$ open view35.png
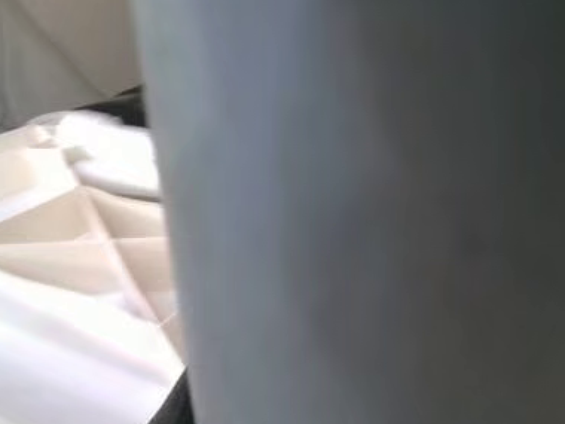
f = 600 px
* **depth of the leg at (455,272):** 4.6 cm
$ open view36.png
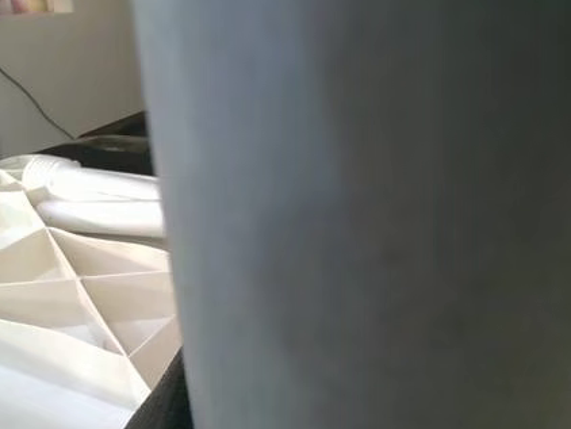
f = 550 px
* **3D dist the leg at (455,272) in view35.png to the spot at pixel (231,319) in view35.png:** 2.1 cm
